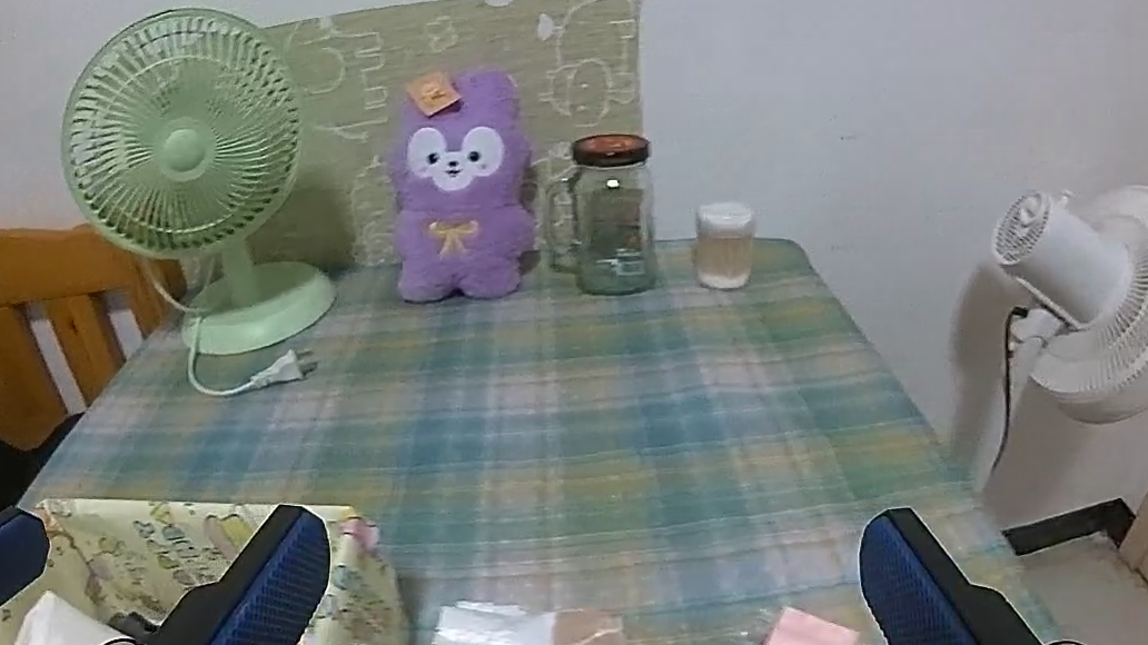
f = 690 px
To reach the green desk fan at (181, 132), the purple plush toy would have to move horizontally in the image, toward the left.
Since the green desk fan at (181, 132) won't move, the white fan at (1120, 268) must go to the left in the image to meet it.
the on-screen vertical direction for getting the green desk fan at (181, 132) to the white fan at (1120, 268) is down
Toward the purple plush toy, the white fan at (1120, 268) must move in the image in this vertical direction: up.
